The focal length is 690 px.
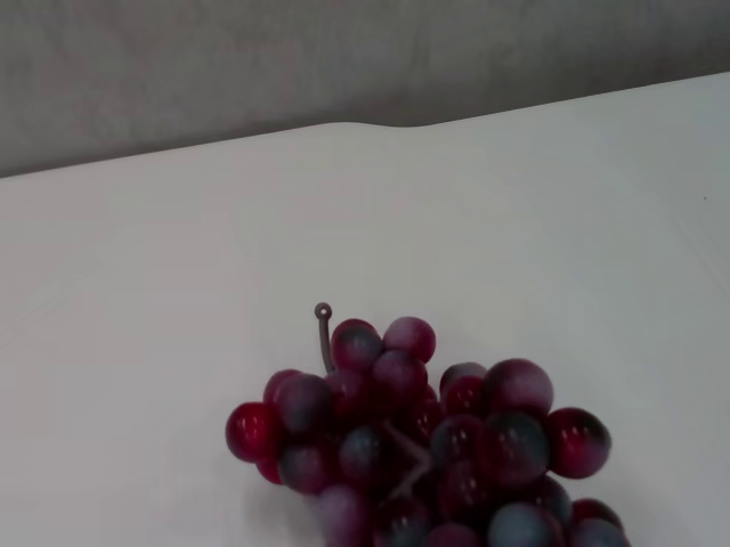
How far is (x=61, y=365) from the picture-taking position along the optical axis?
34.3 cm

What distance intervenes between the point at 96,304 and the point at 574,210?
265 mm

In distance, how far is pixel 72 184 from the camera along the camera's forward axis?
0.438m

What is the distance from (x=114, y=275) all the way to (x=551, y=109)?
289mm

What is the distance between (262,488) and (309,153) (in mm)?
227

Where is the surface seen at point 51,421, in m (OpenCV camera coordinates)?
(-0.140, 0.066, 0.321)

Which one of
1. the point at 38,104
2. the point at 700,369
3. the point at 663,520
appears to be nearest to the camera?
the point at 663,520

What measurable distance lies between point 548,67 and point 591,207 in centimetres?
13.7

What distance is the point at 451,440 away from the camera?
216 mm

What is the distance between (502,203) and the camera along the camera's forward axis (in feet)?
1.311

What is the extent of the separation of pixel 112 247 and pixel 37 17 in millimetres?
129

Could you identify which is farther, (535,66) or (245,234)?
(535,66)

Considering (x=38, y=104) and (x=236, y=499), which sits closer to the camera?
(x=236, y=499)

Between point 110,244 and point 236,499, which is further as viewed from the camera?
point 110,244

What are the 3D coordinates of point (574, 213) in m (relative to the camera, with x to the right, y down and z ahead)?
(0.121, -0.035, 0.390)

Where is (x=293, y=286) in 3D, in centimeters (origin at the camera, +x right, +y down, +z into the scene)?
(-3.4, 0.5, 36.8)

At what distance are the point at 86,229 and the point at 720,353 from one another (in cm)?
34.2

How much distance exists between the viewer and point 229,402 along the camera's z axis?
1.053 feet

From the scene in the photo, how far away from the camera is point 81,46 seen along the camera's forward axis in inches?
15.49

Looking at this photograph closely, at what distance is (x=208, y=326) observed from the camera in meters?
0.353

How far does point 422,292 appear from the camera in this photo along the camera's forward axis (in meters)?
0.358

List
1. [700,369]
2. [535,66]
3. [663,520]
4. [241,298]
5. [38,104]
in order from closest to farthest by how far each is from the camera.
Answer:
[663,520] < [700,369] < [241,298] < [38,104] < [535,66]

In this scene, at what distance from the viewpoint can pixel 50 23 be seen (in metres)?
0.380
